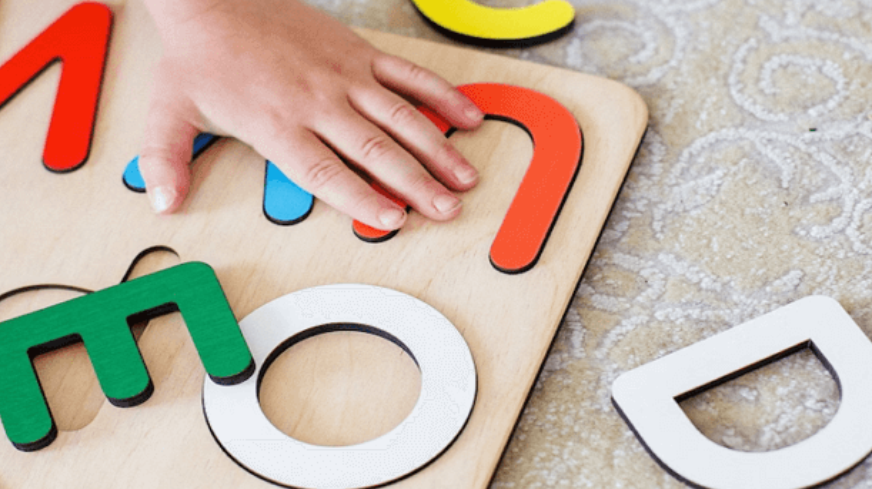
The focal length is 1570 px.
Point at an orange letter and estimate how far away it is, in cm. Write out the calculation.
Position in the image: (540, 171)
Opposite edges: (503, 271), (537, 91)
Apparent size = sqrt((537 - 503)^2 + (271 - 91)^2) = 183 px
True size ≈ 3.9 cm
Distance from the camera = focal length * true size / apparent size = 1570 * 3.9 / 183 = 33.5 cm
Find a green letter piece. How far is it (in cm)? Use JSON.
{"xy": [109, 345], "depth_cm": 31.3}
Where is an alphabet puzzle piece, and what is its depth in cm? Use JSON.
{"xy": [739, 358], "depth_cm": 30.7}
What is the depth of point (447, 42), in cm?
37.4
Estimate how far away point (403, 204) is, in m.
0.334
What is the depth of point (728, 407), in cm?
30.7
